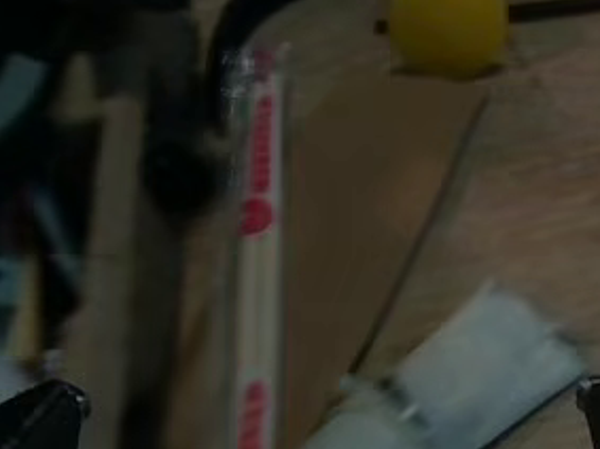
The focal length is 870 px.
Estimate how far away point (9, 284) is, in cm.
18.7
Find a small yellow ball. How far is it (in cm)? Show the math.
Position in the image: (446, 13)
Edges: (389, 21), (507, 21)
Size in pixels = 507 - 389 = 118 px
True size: about 3.3 cm
Depth = focal length * true size / size in pixels = 870 * 3.3 / 118 = 24.3 cm
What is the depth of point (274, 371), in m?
0.194
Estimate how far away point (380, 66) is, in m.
0.261
